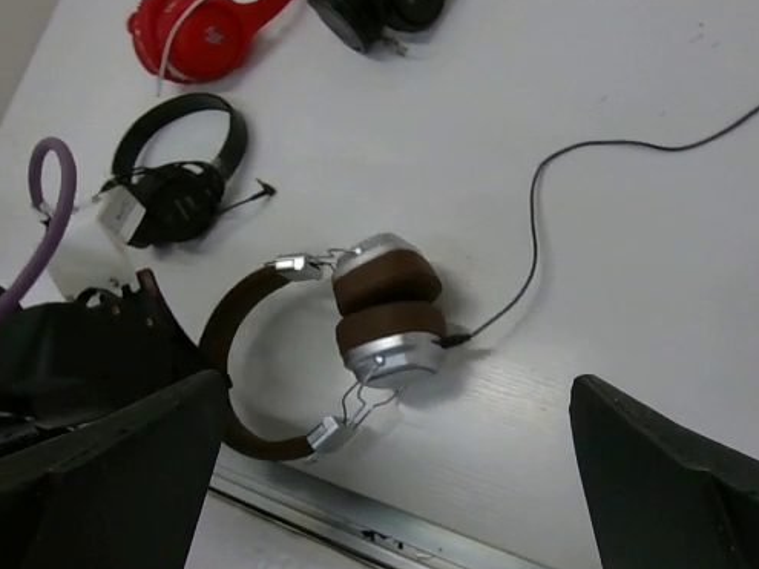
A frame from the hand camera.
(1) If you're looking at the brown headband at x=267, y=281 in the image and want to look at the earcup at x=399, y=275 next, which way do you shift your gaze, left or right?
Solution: Right
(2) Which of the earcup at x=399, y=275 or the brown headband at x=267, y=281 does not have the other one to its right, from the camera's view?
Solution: The earcup
